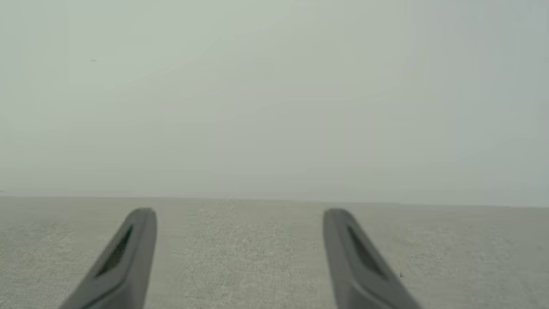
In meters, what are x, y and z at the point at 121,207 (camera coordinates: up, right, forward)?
(-0.064, -0.187, 0.498)

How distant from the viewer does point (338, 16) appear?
58.4 centimetres

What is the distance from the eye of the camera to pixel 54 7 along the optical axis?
0.64 metres

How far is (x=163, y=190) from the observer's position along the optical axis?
0.71 m

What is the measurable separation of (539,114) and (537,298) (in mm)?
350

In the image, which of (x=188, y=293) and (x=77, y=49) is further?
(x=77, y=49)

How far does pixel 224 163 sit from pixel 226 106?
9.2 cm

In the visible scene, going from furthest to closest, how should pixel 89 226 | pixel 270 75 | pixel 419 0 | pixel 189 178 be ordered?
1. pixel 189 178
2. pixel 270 75
3. pixel 419 0
4. pixel 89 226

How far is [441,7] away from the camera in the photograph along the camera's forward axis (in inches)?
22.23

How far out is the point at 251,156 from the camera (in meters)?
0.66

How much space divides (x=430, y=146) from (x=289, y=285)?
1.228 feet

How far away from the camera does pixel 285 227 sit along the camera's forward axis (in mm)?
426

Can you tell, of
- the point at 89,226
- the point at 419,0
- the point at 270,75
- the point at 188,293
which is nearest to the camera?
the point at 188,293

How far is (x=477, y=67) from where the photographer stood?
22.84 inches

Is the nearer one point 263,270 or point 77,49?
point 263,270

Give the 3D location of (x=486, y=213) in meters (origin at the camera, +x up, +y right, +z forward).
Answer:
(-0.062, 0.220, 0.455)

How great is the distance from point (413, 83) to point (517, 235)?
0.26 meters

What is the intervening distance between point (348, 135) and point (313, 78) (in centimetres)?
9.6

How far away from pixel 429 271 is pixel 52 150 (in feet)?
2.13

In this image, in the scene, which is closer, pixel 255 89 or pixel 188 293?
pixel 188 293

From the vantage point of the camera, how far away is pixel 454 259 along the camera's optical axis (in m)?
0.36

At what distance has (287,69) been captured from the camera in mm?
615

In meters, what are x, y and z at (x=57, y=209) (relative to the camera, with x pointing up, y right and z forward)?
(-0.068, -0.272, 0.501)
